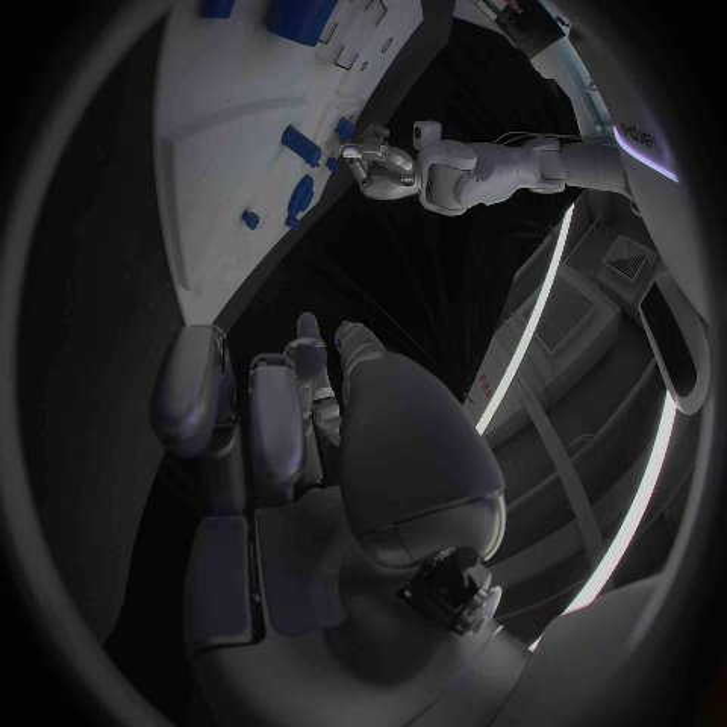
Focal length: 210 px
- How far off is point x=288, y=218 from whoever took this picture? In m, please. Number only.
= 0.301
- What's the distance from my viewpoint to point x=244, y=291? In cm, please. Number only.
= 32.1
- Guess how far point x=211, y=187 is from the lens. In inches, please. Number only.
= 3.8
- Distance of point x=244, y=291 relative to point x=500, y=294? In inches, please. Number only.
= 49.9
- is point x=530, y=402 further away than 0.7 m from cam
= Yes.
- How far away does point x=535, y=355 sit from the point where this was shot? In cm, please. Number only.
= 164.1
